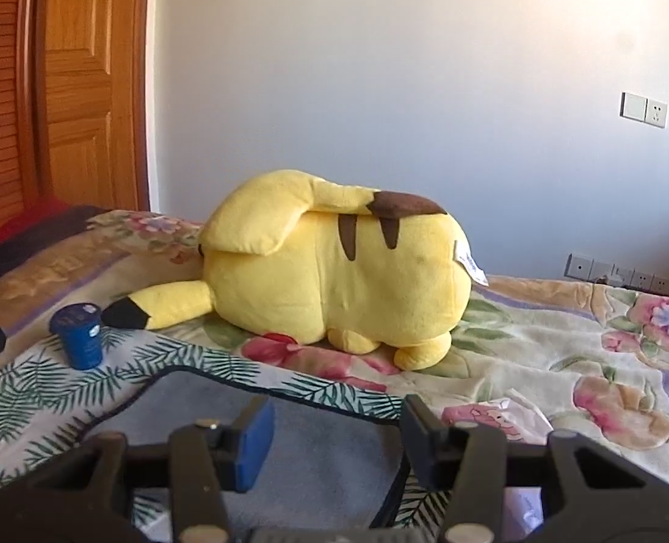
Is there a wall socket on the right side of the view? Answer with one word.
Yes
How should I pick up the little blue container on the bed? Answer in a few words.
Grip its sides gently, keeping it upright.
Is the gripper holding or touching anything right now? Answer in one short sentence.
No, the gripper isn't holding anything.
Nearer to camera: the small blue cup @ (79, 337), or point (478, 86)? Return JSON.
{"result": "small blue cup @ (79, 337)"}
